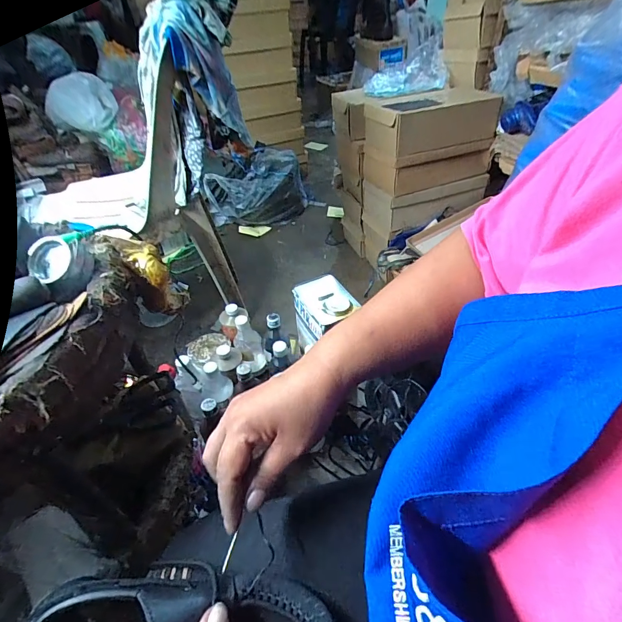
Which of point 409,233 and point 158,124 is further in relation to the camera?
point 409,233

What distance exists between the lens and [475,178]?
1086 mm

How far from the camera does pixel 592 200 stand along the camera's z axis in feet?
0.59

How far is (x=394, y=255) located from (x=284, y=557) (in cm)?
90.3

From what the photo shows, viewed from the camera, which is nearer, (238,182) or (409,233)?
(409,233)

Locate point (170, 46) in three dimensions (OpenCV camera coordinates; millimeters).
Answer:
(-229, -432, 612)

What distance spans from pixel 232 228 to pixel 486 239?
4.264 feet

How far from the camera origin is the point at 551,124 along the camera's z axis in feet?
2.28

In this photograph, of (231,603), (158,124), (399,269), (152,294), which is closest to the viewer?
(231,603)

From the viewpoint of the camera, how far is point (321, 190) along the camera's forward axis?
1702 mm

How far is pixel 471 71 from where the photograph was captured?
3.553ft

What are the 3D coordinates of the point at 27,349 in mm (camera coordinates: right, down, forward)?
(-227, 31, 300)

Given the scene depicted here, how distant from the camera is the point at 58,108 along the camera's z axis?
1.34 meters

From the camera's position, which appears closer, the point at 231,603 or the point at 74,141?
the point at 231,603

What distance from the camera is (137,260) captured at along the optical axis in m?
0.43

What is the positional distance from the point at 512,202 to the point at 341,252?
3.514ft

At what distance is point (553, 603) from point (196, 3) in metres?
0.84

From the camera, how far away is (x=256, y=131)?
1557 mm

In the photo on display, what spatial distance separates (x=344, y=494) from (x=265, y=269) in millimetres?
987

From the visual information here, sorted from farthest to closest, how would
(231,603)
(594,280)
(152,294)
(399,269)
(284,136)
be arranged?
(284,136) > (399,269) > (152,294) > (231,603) > (594,280)

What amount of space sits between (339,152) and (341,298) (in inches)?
28.67

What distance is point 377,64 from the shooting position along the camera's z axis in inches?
78.71

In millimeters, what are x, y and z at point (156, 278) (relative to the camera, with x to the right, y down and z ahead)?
(-177, -37, 430)
